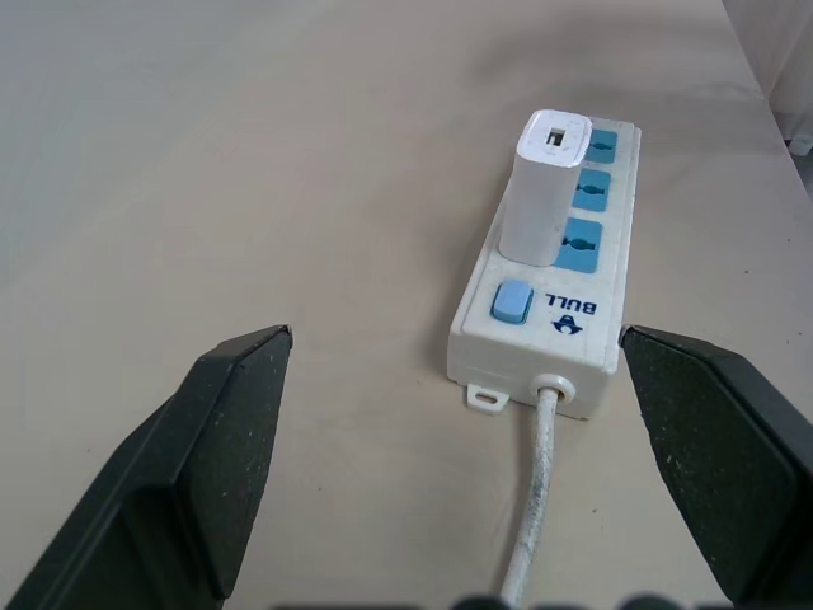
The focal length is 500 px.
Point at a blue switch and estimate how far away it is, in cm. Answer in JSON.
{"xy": [508, 304], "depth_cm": 17.3}
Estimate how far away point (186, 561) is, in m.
0.064
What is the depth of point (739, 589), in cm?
6.6
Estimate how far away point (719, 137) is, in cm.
30.8
